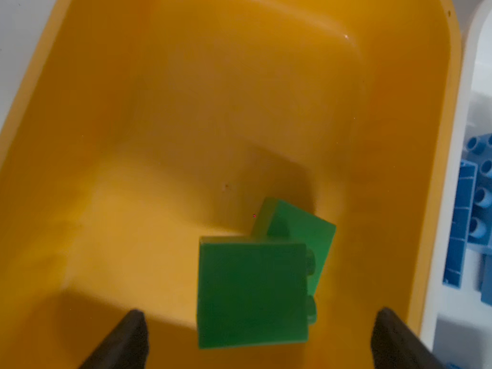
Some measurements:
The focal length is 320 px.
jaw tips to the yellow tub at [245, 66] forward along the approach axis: 0.13 m
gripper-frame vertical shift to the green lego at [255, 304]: 0.02 m down
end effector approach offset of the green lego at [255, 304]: 0.02 m
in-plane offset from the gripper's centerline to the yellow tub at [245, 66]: 0.01 m left / 0.04 m up
